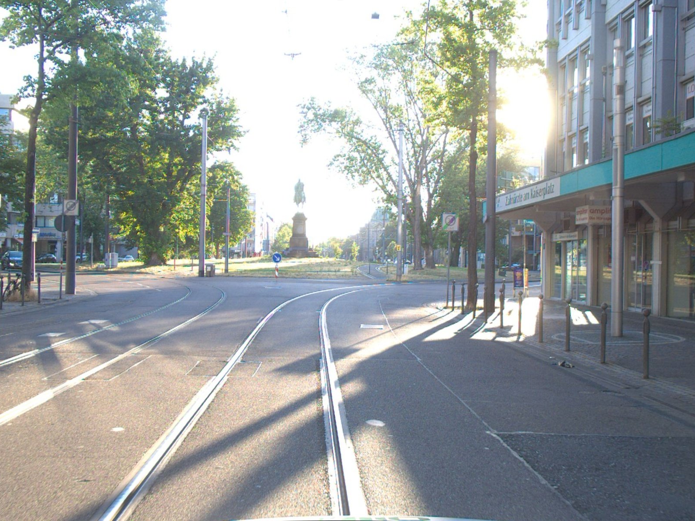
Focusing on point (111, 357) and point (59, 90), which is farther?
point (59, 90)

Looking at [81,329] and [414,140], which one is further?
[414,140]

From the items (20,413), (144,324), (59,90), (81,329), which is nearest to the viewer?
(20,413)

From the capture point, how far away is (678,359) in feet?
37.1

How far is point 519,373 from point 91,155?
176 feet

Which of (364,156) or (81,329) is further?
(364,156)

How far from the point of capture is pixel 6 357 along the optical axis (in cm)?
1046

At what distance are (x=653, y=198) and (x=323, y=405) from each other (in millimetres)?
15175

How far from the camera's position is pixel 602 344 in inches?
534

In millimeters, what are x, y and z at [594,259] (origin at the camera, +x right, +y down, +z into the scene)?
(8368, -33, 23866)

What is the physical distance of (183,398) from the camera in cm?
773

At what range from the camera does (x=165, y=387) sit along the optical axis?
27.2 feet

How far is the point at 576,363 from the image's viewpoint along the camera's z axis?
450 inches

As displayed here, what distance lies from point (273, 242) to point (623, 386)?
36.9m

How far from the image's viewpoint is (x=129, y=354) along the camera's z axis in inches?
441

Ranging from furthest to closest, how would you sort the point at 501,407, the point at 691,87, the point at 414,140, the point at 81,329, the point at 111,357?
the point at 414,140 > the point at 691,87 > the point at 81,329 > the point at 111,357 > the point at 501,407

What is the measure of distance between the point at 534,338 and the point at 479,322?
4.05 meters

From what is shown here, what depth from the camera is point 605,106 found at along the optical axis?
2379cm

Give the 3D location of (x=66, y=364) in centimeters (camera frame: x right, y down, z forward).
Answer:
(-396, 140, 982)

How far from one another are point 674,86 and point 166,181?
51258 millimetres

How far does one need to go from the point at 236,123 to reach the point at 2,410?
53963 mm

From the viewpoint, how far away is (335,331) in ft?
50.1

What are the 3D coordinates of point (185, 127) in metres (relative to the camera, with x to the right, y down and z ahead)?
(-14.30, -11.17, 61.52)
